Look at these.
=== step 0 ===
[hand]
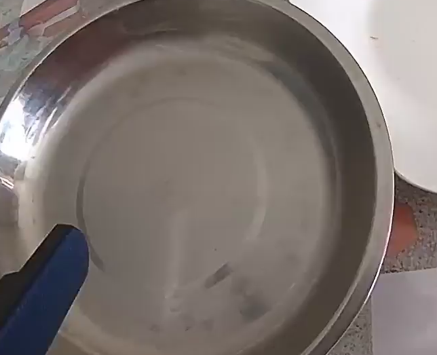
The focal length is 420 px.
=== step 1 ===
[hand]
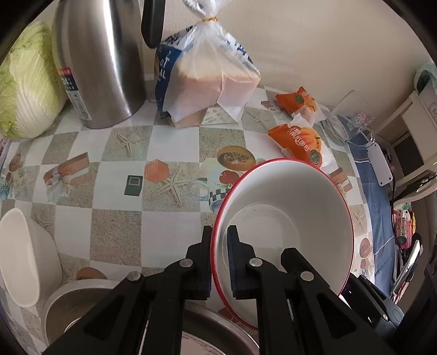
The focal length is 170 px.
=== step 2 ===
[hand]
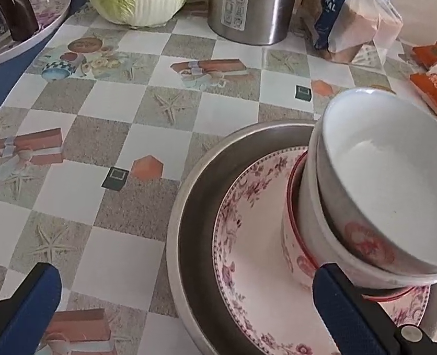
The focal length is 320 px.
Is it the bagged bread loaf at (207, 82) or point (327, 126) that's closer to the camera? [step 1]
bagged bread loaf at (207, 82)
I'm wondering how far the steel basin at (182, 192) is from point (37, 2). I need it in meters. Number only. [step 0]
0.222
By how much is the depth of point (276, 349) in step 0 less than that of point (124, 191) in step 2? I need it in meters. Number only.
0.106
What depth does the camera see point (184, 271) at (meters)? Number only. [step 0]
0.205
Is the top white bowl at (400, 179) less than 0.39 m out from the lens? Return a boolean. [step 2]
True
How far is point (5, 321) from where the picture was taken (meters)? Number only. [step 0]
0.074
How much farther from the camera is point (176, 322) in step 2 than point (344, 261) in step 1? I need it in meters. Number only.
0.133
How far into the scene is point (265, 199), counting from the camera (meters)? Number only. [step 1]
0.144
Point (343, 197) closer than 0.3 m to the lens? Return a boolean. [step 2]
True
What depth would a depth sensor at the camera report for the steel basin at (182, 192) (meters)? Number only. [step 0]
0.218
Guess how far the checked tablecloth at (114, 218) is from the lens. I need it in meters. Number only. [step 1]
0.157
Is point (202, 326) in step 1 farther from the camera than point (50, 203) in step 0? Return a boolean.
False
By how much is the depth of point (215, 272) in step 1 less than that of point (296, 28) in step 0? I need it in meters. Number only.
0.115
